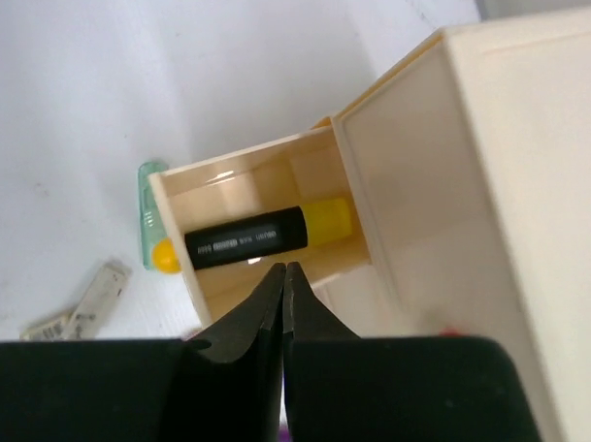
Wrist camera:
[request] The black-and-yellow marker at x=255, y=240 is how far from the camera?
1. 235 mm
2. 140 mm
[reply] 1.
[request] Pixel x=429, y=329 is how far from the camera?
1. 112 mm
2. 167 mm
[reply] 2.
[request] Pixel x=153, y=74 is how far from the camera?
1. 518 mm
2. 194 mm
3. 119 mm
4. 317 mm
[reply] 4.
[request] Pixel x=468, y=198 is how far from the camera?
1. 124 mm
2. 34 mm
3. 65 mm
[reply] 1.
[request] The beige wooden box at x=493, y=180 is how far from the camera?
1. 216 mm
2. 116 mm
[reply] 2.
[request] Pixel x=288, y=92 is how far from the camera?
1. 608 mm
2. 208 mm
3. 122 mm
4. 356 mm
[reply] 4.
